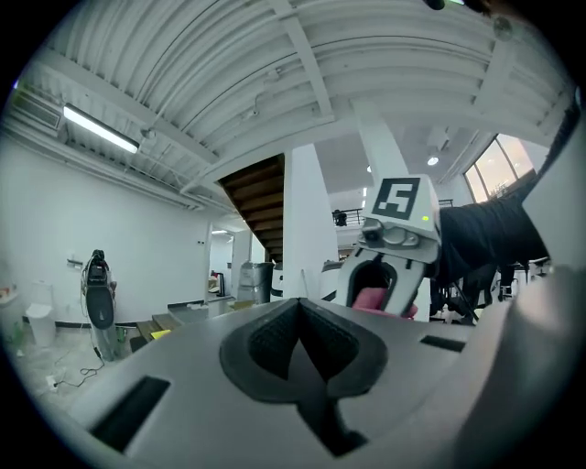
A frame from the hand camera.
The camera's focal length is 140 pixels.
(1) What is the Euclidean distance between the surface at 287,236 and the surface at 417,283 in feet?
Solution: 4.1
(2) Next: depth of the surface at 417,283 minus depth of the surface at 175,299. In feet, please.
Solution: -7.0
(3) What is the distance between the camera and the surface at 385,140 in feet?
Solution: 2.9
